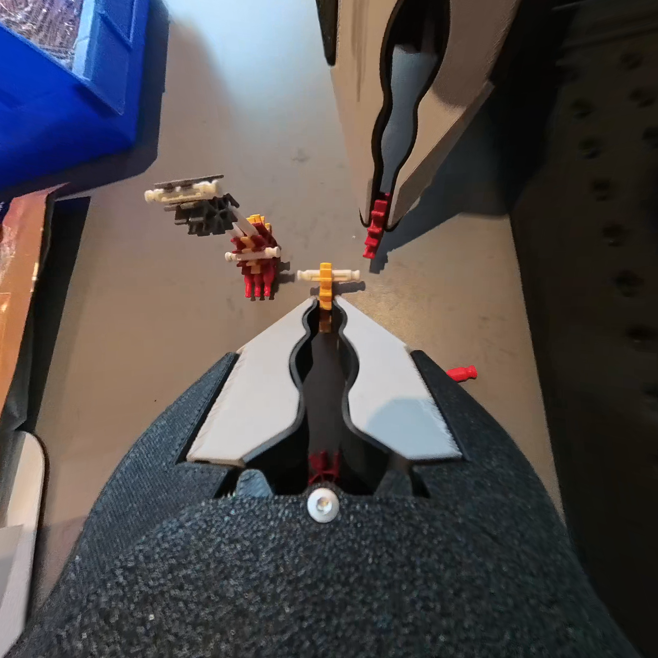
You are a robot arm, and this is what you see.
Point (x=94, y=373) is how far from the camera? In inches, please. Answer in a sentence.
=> Point (x=94, y=373) lies at roughly 7.5 inches from the camera.
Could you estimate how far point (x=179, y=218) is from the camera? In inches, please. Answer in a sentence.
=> In this image, the depth of point (x=179, y=218) is roughly 4.6 inches.
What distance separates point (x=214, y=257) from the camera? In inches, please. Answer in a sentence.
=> Point (x=214, y=257) lies at roughly 7.3 inches from the camera.
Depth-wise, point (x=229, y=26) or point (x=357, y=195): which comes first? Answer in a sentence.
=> Between point (x=357, y=195) and point (x=229, y=26), the nearer to the camera turns out to be point (x=357, y=195).
